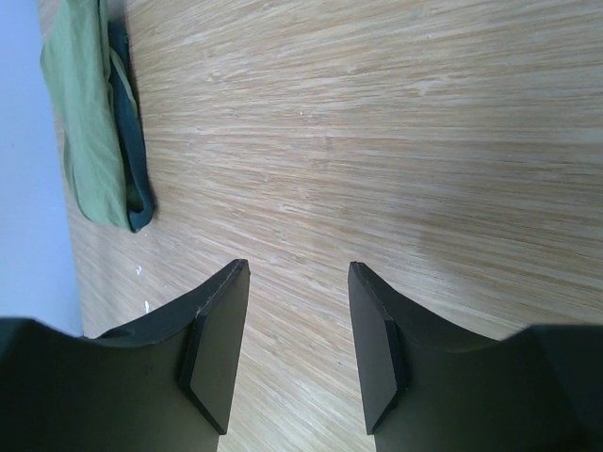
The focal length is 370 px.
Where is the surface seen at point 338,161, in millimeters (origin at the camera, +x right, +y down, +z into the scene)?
(18, -32, 184)

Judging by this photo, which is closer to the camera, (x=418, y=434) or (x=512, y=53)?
(x=418, y=434)

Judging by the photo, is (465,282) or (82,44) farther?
(82,44)

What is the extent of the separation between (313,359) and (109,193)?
0.250m

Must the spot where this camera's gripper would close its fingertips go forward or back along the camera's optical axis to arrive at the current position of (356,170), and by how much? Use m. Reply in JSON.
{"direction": "forward", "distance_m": 0.027}

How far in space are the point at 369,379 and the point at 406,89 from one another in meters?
0.113

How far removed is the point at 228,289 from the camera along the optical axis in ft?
0.356

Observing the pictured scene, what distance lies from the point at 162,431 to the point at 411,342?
1.93 inches

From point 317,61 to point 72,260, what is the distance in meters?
0.718

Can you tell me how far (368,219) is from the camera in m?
0.176

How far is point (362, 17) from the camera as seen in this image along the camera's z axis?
16.1 cm

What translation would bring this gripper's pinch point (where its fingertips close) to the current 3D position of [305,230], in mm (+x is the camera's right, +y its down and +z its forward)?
(4, -15, 59)

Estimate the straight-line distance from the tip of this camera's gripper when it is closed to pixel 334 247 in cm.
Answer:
5.0

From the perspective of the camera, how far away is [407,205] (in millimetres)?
160

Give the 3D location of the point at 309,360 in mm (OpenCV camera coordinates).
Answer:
(4, 82, 224)

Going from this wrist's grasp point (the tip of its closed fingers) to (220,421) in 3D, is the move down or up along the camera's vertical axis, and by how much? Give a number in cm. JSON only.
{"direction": "down", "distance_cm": 3.6}

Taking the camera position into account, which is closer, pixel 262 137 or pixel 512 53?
pixel 512 53

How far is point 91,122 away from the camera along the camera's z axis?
1.088 ft

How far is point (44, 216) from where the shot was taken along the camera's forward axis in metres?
0.671

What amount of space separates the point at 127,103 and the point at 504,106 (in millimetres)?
321

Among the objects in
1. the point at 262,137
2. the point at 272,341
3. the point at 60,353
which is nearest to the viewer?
the point at 60,353

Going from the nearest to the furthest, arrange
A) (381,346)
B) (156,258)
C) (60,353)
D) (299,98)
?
(60,353), (381,346), (299,98), (156,258)

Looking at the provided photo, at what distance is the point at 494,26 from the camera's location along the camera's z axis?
124 millimetres

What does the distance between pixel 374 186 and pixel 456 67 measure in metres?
0.059

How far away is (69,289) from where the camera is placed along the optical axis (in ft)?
2.377

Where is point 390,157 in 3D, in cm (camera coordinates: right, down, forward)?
(3.8, -3.0, 16.2)

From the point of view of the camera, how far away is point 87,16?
1.041 ft
